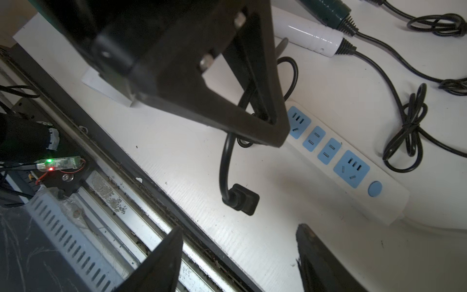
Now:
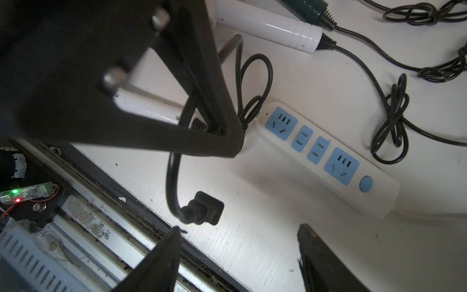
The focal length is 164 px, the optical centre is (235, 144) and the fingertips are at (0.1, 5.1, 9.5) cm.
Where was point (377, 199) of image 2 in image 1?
[385, 205]
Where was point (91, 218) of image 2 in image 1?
[111, 193]
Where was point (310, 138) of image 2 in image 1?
[322, 138]
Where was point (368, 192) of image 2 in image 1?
[376, 197]
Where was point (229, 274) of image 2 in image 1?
[232, 261]
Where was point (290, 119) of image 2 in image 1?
[304, 119]
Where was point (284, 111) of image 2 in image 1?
[298, 110]
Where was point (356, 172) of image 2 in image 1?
[366, 176]
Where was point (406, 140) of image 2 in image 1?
[420, 150]
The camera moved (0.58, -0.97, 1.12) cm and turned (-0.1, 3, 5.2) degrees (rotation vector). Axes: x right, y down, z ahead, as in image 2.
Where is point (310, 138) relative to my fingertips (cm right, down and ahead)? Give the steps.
Same point in image 1: (322, 138)
Lens distortion: small
With the camera's turn undone = (322, 138) rotated by (0.1, -3, -5.2) degrees = (310, 131)
Disparity in y = 131 - 138 = -7 px, too small to triangulate
Estimated depth ≈ 21.6 cm
Right of the camera = (x - centre x) × depth / focal length = (310 - 235) × 21.6 / 164 = 9.9 cm
Down from the camera = (y - centre y) × depth / focal length = (138 - 144) × 21.6 / 164 = -0.8 cm
Offset = (right, down, depth) - fingertips = (9.9, -0.8, 21.6) - (0.1, 5.1, 9.5) = (9.8, -5.9, 12.1) cm
Between the fingers? no
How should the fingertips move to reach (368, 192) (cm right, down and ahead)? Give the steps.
Same point in image 1: (376, 197)
Lens distortion: small
With the camera's turn undone = (376, 197) rotated by (0.1, -3, -5.2) degrees = (366, 182)
Disparity in y = 182 - 192 = -10 px
Pixels from centre = 182 - 144 = 38 px
Depth = (focal length × move down - pixels from centre × move ahead) / disparity = (164 × (-0.97) - 38 × 1.12) / (-10) = (-159.08 - 42.56) / (-10) = -201.64 / (-10) = 20.2 cm
Right of the camera ≈ 16.4 cm
Down from the camera ≈ 5.6 cm
Offset = (right, down, depth) - fingertips = (16.4, 5.6, 20.2) - (0.1, 5.1, 9.5) = (16.3, 0.5, 10.7) cm
Between the fingers? no
